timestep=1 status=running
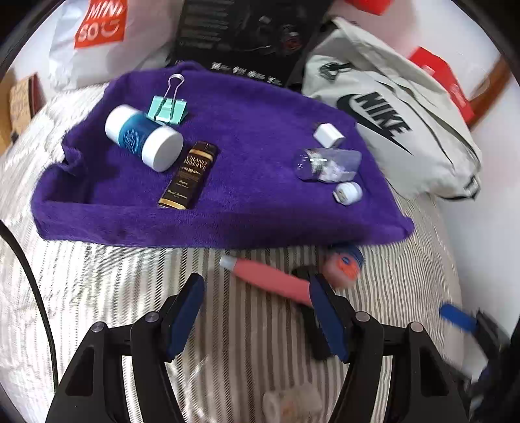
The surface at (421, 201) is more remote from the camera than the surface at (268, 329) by 7.7 inches.
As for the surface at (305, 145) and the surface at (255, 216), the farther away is the surface at (305, 145).
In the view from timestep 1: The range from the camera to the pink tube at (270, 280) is 5.2 inches.
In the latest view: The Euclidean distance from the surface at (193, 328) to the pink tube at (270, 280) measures 2.4 inches.
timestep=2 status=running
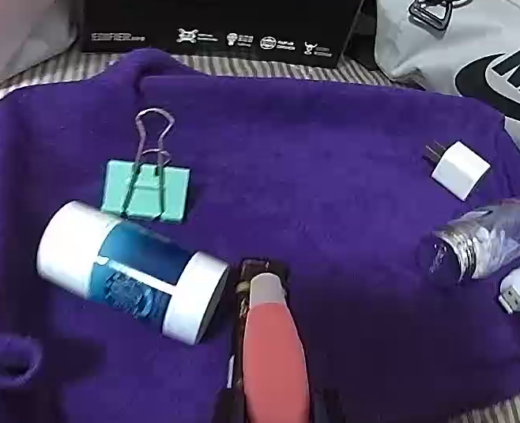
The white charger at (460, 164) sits 11.7 inches from the camera.
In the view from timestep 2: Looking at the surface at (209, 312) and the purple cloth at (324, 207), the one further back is the purple cloth at (324, 207).
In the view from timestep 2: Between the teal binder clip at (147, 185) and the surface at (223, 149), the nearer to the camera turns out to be the teal binder clip at (147, 185).
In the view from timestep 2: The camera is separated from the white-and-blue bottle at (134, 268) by 7.2 inches.
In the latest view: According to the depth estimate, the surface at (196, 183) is 10.5 inches from the camera.
